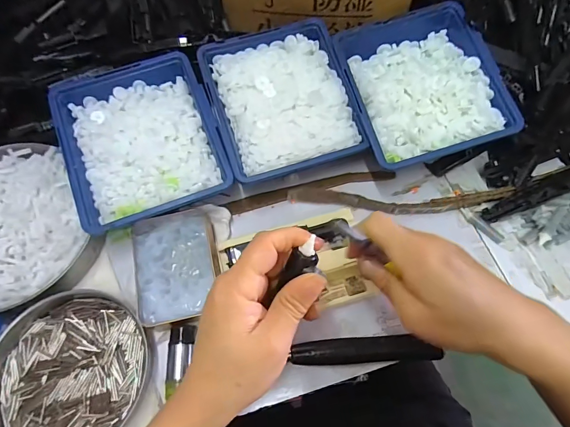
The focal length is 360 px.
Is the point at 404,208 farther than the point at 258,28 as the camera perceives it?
No

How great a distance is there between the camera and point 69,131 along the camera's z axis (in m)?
0.351

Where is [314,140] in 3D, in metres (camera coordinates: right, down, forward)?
(0.030, -0.073, 0.359)

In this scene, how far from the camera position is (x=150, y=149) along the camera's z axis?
0.353 meters

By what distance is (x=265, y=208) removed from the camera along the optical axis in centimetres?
38.8

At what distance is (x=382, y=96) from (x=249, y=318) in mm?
268

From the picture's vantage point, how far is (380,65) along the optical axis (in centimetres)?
38.4

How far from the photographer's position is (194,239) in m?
0.370

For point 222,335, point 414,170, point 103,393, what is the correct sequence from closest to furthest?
point 222,335, point 103,393, point 414,170

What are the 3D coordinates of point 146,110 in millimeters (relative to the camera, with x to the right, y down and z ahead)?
(-140, -104, 360)

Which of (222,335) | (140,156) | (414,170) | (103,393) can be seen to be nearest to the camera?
(222,335)

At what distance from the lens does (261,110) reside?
1.228 feet

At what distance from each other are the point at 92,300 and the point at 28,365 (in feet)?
0.239

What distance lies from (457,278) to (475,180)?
0.216 meters

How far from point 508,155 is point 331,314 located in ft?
0.849

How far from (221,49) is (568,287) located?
42.1cm

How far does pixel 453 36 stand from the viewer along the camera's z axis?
395mm

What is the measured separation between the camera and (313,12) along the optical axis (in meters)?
0.403

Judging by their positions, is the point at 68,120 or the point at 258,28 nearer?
the point at 68,120

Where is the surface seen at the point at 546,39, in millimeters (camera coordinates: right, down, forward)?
(276, -184, 379)

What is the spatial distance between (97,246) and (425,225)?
334mm

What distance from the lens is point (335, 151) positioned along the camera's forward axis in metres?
0.354

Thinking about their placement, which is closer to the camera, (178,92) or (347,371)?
(347,371)
